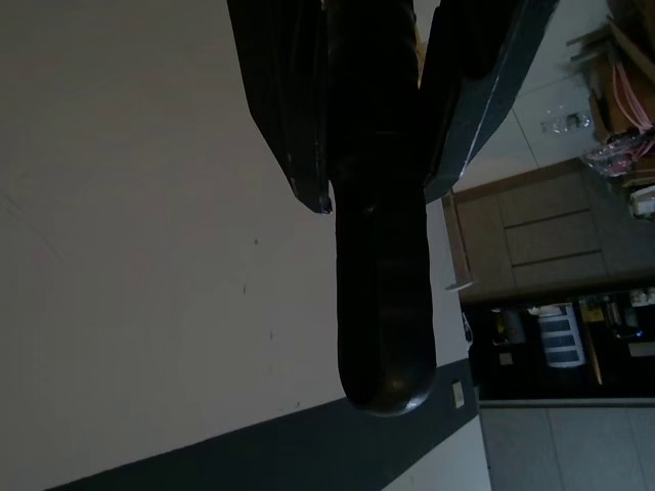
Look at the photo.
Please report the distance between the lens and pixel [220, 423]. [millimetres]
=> 540 millimetres
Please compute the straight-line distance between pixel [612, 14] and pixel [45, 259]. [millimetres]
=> 1504 millimetres
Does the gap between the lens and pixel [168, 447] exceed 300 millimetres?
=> yes
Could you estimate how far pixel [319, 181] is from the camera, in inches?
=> 3.4 inches
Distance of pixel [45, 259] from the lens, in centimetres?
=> 39.2 centimetres
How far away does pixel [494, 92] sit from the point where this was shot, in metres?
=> 0.073 metres
